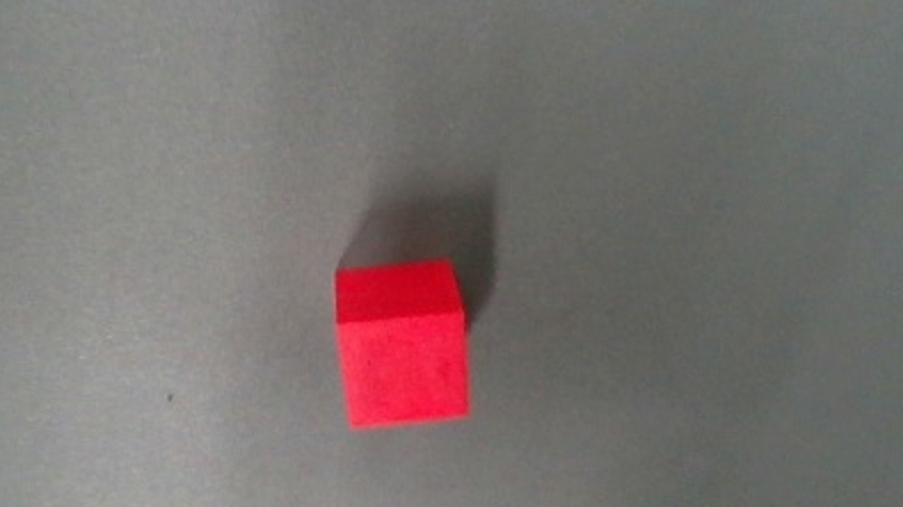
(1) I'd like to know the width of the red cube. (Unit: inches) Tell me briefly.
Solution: Just about 1.4 inches.
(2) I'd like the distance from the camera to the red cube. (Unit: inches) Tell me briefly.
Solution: 9.6 inches, roughly.
